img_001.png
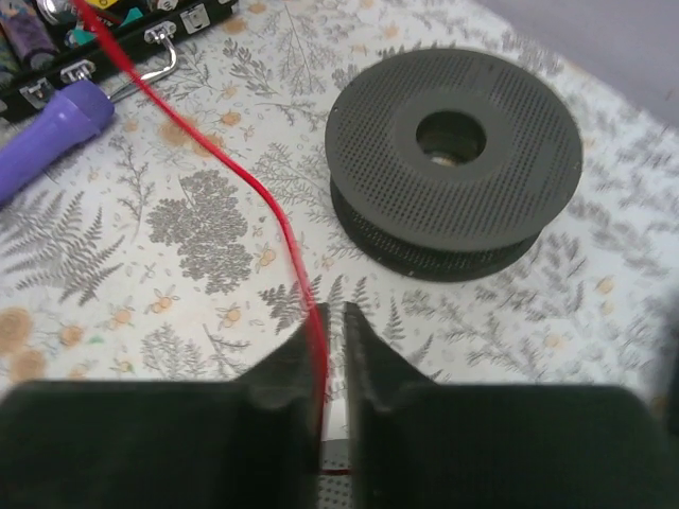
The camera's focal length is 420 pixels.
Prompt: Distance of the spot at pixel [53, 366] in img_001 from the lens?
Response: The z-distance from the camera to the spot at pixel [53, 366] in img_001 is 33.3 cm.

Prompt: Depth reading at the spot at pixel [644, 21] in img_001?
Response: In camera coordinates, the spot at pixel [644, 21] in img_001 has a depth of 38.2 cm.

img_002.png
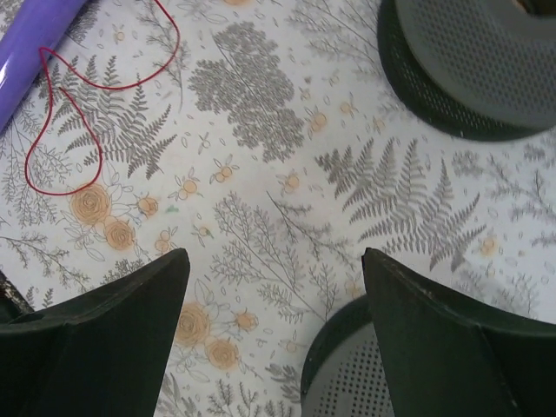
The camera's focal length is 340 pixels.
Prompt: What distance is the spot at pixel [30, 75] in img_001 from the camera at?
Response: From where the picture was taken, the spot at pixel [30, 75] in img_001 is about 41.7 cm away.

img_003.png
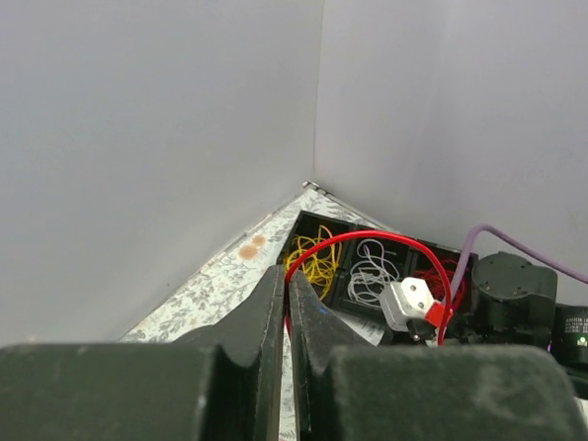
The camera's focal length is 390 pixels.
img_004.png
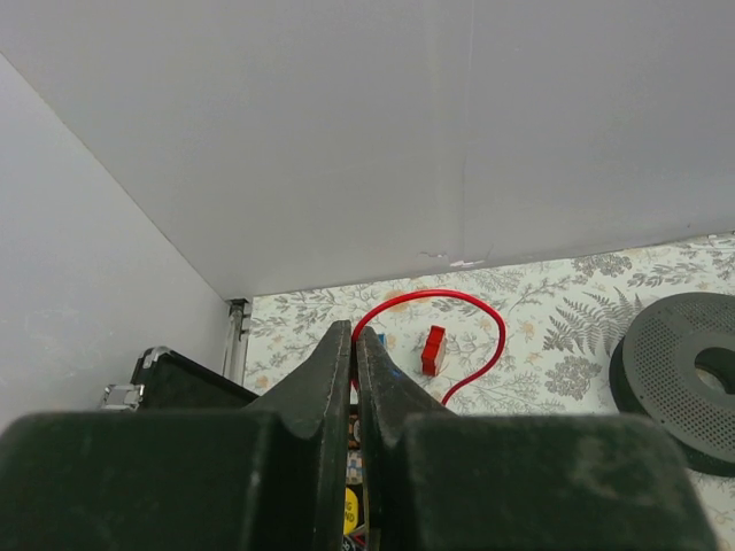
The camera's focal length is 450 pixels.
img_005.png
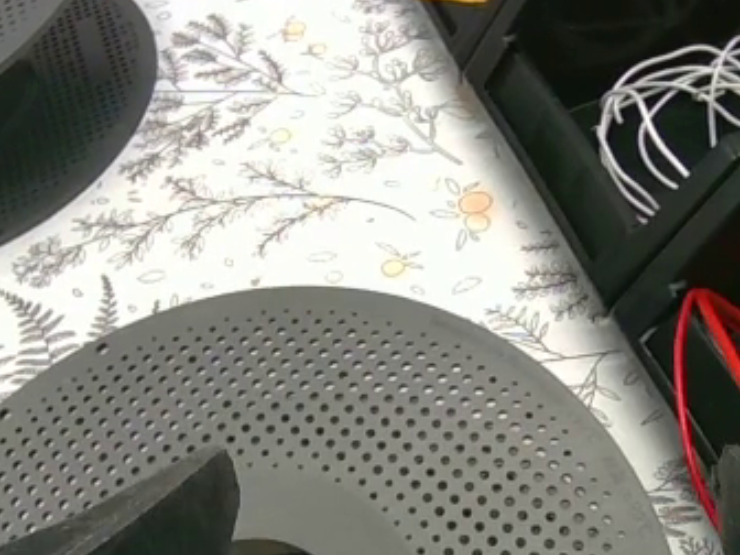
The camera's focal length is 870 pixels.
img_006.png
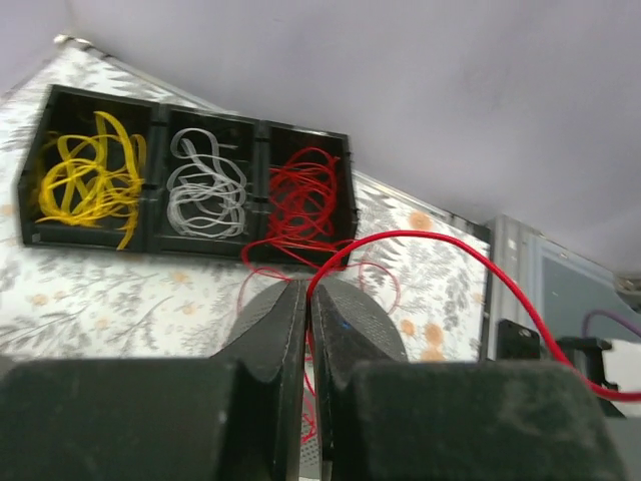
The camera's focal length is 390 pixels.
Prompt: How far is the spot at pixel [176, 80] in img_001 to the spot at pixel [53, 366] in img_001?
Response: Straight-line distance, the spot at pixel [176, 80] in img_001 to the spot at pixel [53, 366] in img_001: 31.5 cm.

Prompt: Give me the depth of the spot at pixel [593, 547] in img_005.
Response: The camera sees the spot at pixel [593, 547] in img_005 at a depth of 18.5 cm.

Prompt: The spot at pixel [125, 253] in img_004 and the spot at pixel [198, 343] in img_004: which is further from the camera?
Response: Of the spot at pixel [125, 253] in img_004 and the spot at pixel [198, 343] in img_004, the camera is farther from the spot at pixel [198, 343] in img_004.

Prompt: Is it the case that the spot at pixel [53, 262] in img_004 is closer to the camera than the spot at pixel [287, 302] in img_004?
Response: yes

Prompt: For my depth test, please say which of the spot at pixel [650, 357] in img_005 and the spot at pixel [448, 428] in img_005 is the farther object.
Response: Seen from the camera, of the spot at pixel [650, 357] in img_005 and the spot at pixel [448, 428] in img_005 the further one is the spot at pixel [650, 357] in img_005.

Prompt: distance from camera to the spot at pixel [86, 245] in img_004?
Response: Seen from the camera, the spot at pixel [86, 245] in img_004 lies at a depth of 46.7 cm.

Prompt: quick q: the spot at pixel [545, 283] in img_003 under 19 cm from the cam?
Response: no

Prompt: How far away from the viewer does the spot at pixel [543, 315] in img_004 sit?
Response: Measured from the camera, the spot at pixel [543, 315] in img_004 is 63.6 cm away.

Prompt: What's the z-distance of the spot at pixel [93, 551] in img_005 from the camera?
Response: The camera sees the spot at pixel [93, 551] in img_005 at a depth of 10.0 cm.

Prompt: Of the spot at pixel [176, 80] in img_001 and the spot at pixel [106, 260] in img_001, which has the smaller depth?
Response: Of the two, the spot at pixel [176, 80] in img_001 and the spot at pixel [106, 260] in img_001, the one nearest the camera is the spot at pixel [106, 260] in img_001.

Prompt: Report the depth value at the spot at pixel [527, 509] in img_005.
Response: The camera sees the spot at pixel [527, 509] in img_005 at a depth of 19.3 cm.

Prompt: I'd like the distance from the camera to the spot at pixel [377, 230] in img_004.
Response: The spot at pixel [377, 230] in img_004 appears at a camera distance of 63.5 cm.

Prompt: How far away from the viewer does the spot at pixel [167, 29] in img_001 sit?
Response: From the lens, the spot at pixel [167, 29] in img_001 is about 44.8 cm away.

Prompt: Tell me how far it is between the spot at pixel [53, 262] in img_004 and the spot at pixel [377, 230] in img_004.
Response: The Euclidean distance from the spot at pixel [53, 262] in img_004 to the spot at pixel [377, 230] in img_004 measures 38.4 cm.

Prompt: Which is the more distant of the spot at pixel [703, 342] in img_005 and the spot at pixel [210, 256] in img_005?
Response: Comparing how far the spot at pixel [703, 342] in img_005 and the spot at pixel [210, 256] in img_005 are from the camera, the farther is the spot at pixel [210, 256] in img_005.

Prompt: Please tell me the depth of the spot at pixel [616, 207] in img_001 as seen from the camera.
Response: From the lens, the spot at pixel [616, 207] in img_001 is about 36.8 cm away.

